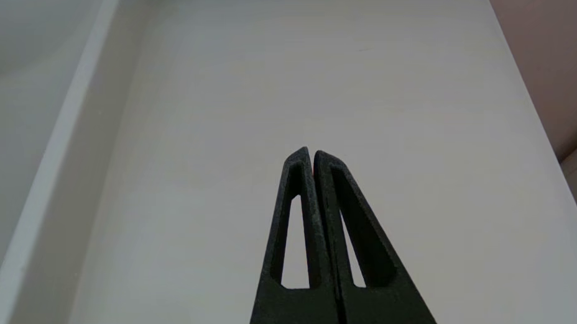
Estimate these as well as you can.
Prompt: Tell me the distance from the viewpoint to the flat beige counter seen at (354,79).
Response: 39.7 cm.

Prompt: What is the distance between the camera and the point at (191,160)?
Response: 33.9 cm.

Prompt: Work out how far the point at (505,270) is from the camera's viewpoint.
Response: 28.9 cm.

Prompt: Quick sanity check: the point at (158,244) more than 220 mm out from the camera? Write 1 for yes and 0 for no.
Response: 1

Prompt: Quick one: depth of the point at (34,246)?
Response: 22.4 cm.

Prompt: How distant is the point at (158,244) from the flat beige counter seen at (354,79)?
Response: 23.9 cm.

